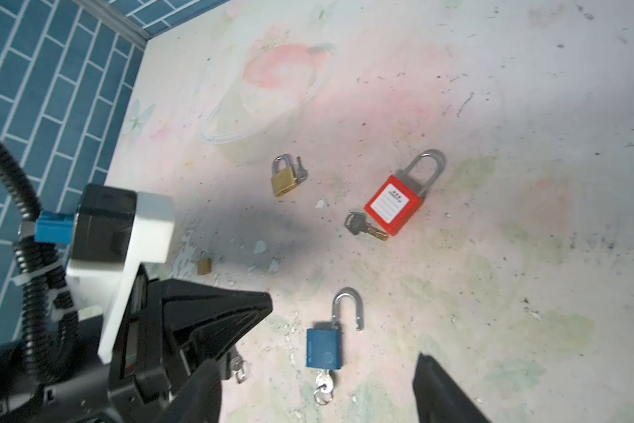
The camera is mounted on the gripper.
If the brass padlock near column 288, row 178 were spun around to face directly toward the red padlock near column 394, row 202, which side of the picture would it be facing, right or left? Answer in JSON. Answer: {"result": "right"}
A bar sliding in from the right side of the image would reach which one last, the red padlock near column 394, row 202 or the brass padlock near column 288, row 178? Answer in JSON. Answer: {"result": "the brass padlock"}
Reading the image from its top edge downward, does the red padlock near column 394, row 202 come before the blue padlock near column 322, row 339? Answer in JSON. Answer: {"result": "yes"}
